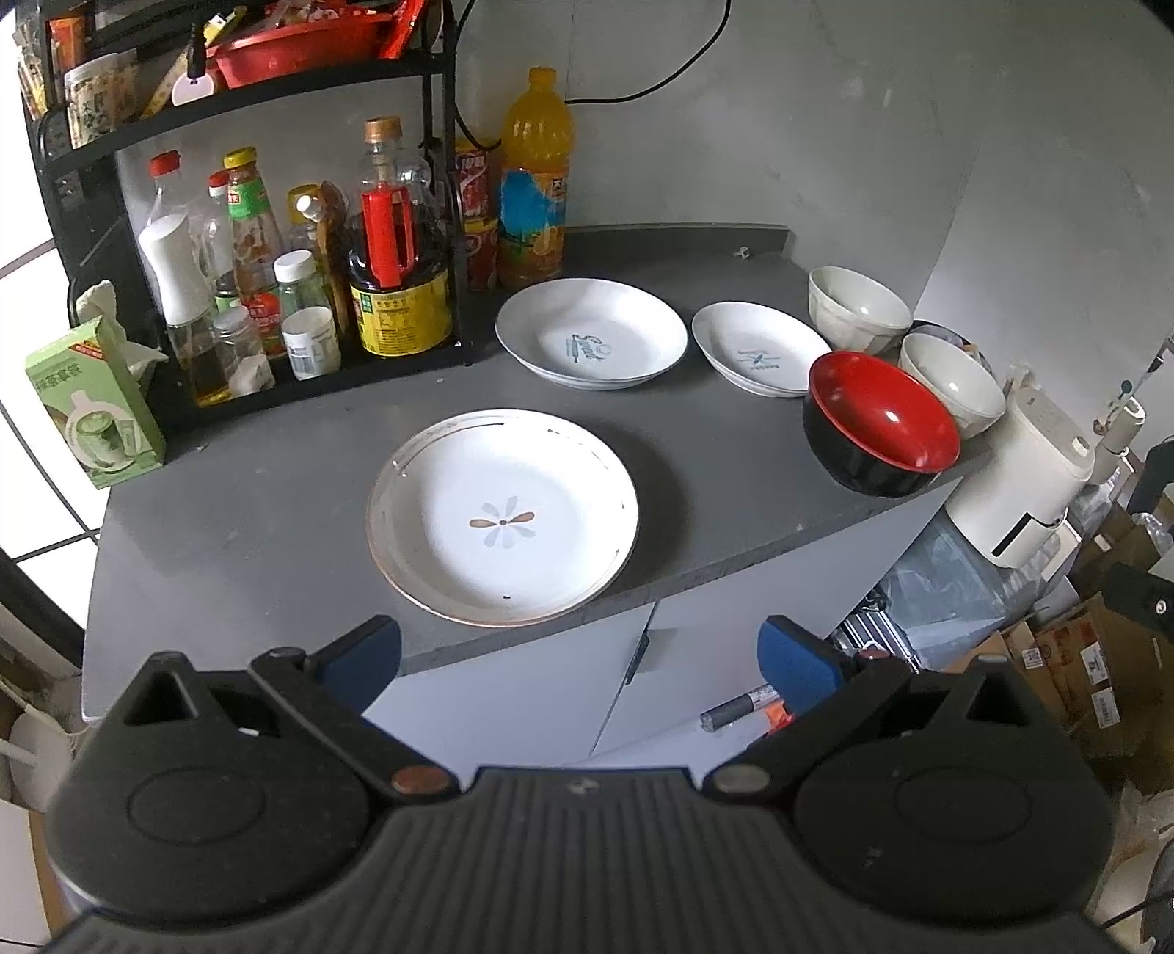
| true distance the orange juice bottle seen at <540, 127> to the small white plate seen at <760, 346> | 36 cm |
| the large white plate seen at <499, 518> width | 20 cm |
